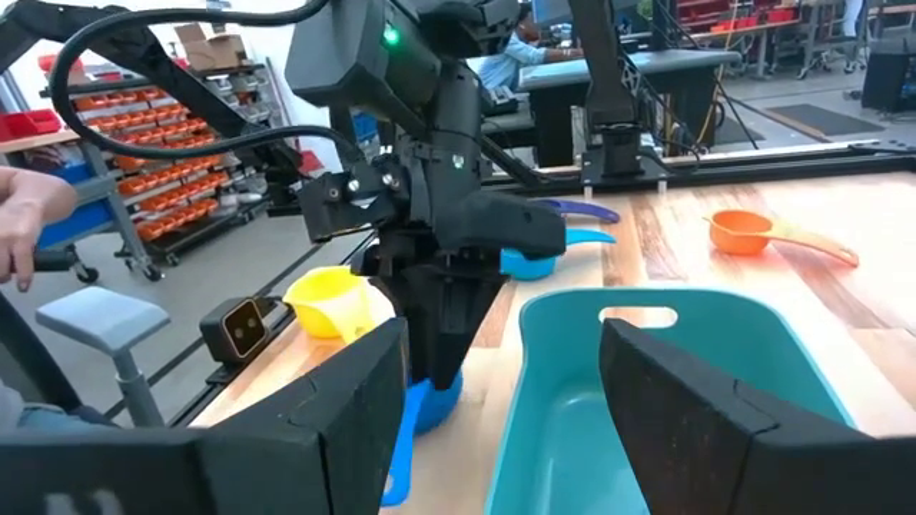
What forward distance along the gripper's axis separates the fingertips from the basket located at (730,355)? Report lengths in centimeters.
14.6
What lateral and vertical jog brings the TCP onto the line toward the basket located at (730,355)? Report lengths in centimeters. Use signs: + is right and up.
(15.2, -9.8)
